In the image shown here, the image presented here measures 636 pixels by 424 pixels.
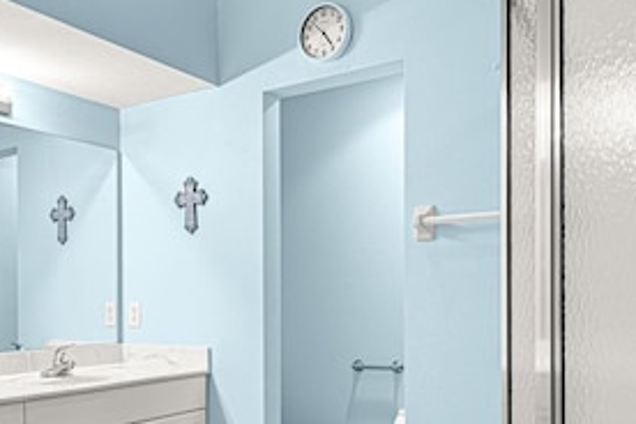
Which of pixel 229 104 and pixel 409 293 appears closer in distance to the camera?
pixel 409 293

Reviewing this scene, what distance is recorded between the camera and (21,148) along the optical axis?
2.90m

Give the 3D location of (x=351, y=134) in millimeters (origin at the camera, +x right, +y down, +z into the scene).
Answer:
(172, -402, 3884)

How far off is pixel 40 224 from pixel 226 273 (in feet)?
2.77

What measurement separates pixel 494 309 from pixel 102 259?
177 centimetres

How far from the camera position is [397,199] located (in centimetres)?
371

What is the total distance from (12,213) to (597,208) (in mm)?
2373

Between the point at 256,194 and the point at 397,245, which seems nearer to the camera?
the point at 256,194

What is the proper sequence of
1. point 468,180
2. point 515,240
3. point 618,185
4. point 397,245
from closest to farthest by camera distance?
point 618,185
point 515,240
point 468,180
point 397,245

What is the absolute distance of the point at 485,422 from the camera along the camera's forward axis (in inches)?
89.8

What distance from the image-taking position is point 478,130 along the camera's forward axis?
241 cm

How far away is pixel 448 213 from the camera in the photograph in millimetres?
2454

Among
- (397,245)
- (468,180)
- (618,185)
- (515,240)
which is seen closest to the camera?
(618,185)

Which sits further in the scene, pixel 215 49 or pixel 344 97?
pixel 344 97

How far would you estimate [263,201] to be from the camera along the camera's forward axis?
287 centimetres

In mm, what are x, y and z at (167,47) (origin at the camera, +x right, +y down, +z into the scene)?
(-592, -629, 2793)

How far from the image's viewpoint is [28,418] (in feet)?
7.00

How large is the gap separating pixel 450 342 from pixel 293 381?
173 centimetres

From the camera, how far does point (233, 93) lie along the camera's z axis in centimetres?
299

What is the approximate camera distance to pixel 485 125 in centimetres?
240

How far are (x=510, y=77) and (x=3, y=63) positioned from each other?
195cm

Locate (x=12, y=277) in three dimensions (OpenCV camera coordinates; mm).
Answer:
(-1270, 276, 2841)

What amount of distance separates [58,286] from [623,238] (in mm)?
2445
